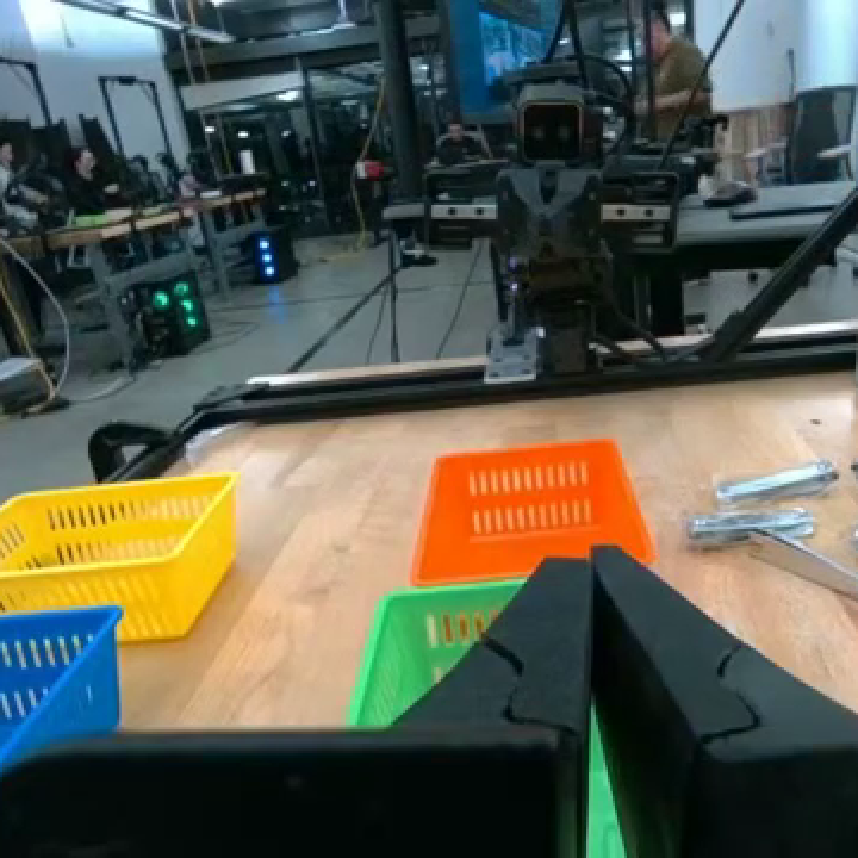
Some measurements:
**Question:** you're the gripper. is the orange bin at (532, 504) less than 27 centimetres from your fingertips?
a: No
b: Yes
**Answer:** a

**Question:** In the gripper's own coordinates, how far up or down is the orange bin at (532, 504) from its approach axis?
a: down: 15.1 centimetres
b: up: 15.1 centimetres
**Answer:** a

